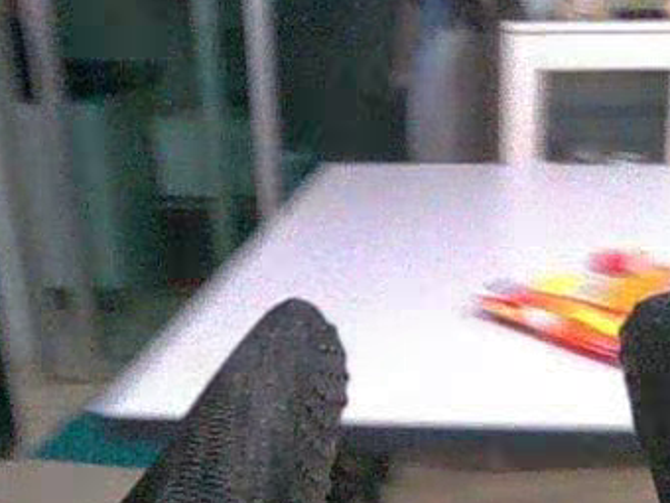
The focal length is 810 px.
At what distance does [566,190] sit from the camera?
867 millimetres

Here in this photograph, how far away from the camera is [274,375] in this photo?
83 mm

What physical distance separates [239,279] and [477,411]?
0.957 ft

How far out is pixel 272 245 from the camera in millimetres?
738

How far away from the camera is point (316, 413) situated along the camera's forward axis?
0.084 meters

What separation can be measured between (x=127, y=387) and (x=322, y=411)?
407mm

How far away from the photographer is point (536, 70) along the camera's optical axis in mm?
1303

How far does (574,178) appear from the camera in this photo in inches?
35.94

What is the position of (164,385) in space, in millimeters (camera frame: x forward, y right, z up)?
(468, -97, -77)

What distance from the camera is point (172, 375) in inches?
18.98

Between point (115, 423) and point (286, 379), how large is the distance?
38.1cm

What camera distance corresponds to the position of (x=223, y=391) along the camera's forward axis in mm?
79

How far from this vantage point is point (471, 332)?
50.3 cm

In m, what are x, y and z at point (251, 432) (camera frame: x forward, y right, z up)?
(0.074, -0.008, -0.017)

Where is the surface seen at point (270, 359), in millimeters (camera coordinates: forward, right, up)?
(86, -7, -12)
